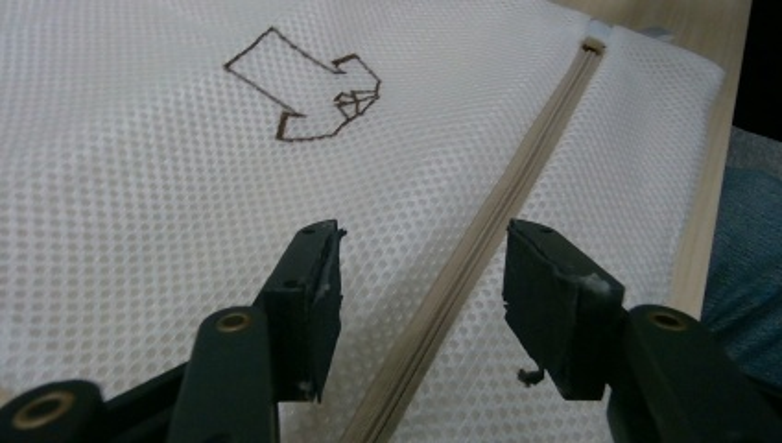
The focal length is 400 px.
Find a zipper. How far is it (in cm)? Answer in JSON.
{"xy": [390, 394], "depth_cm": 12.4}
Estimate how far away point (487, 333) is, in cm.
12.8
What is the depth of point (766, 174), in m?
0.248
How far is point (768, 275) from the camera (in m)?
0.224
